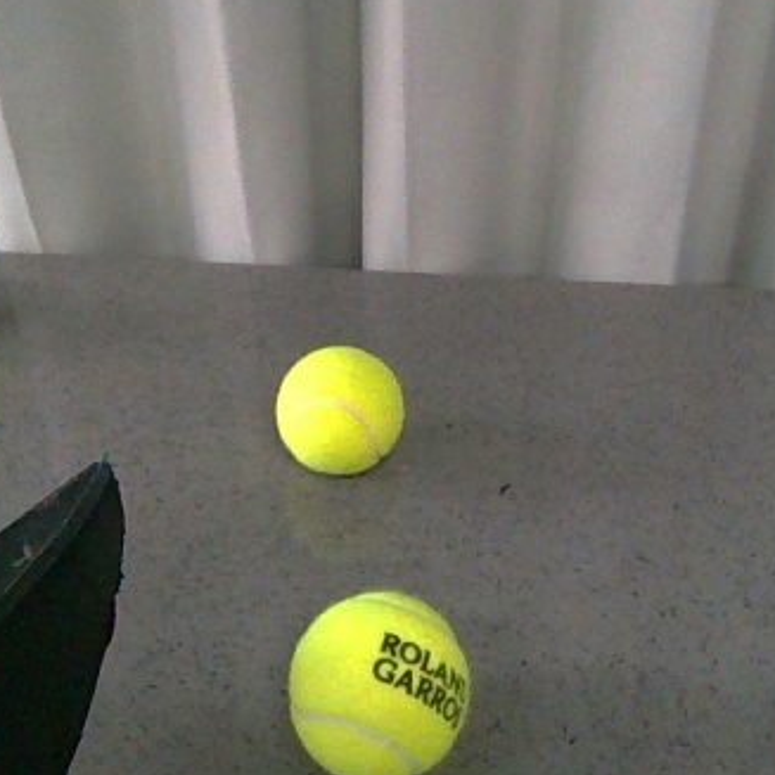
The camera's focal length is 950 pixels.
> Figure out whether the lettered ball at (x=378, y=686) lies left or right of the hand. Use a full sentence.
From the hand's current position, the lettered ball at (x=378, y=686) is to the left.
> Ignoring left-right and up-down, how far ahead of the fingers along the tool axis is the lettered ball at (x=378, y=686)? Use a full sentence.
To be level with the lettered ball at (x=378, y=686), the gripper must still advance 139 mm.
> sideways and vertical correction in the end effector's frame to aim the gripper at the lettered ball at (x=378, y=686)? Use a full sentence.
Aligning the claw with the lettered ball at (x=378, y=686) in the gripper's own frame takes 24 mm to the left and 218 mm down.
